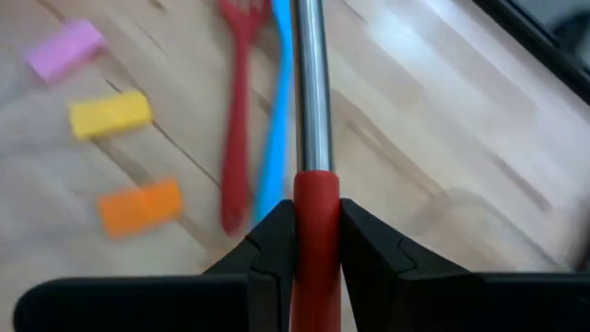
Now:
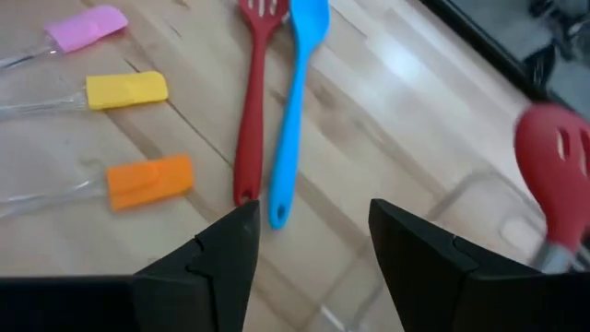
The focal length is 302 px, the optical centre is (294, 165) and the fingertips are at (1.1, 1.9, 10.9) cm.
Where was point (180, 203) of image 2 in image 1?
[169, 224]
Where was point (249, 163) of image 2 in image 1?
[234, 183]
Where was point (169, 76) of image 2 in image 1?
[150, 93]
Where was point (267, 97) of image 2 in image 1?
[252, 107]
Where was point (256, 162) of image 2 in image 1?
[242, 181]
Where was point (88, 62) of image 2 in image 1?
[71, 87]
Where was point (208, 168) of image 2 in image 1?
[195, 188]
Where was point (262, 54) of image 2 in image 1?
[245, 59]
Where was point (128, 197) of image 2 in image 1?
[120, 224]
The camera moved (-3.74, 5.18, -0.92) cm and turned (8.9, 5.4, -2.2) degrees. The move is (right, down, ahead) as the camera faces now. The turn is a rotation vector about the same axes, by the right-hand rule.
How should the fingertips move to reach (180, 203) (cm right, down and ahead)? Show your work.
In image 1: (169, 224)
Lens distortion: small
With the camera's turn undone = (169, 224) rotated by (-8.9, -5.4, 2.2) degrees = (124, 273)
Disparity in y = 273 - 203 = 70 px
Pixels from centre = 273 - 165 = 108 px
Depth = (focal length · move down - pixels from centre · move ahead) / disparity = (302 · 5.18 - 108 · (-0.92)) / 70 = (1564.36 - (-99.36)) / 70 = 1663.72 / 70 = 23.8 cm
Right of the camera = (x - centre x) · depth / focal length = (180 - 294) · 23.8 / 302 = -9.0 cm
Down from the camera = (y - centre y) · depth / focal length = (203 - 165) · 23.8 / 302 = 3.0 cm
Offset = (right, down, depth) - fingertips = (-9.0, 3.0, 23.8) - (1.1, 1.9, 10.9) = (-10.1, 1.1, 12.9) cm
Would closing now pinch that exact spot? no
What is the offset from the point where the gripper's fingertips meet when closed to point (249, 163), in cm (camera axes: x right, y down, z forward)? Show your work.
In image 1: (234, 183)
Lens distortion: small
With the camera's turn undone = (234, 183) rotated by (-8.9, -5.4, 2.2) degrees = (200, 229)
Disparity in y = 229 - 163 = 66 px
Pixels from centre = 229 - 165 = 64 px
Depth = (focal length · move down - pixels from centre · move ahead) / disparity = (302 · 5.18 - 64 · (-0.92)) / 66 = (1564.36 - (-58.88)) / 66 = 1623.24 / 66 = 24.6 cm
Right of the camera = (x - centre x) · depth / focal length = (249 - 294) · 24.6 / 302 = -3.7 cm
Down from the camera = (y - centre y) · depth / focal length = (163 - 165) · 24.6 / 302 = -0.2 cm
Offset = (right, down, depth) - fingertips = (-3.7, -0.2, 24.6) - (1.1, 1.9, 10.9) = (-4.8, -2.1, 13.7) cm
Would closing now pinch that exact spot? no
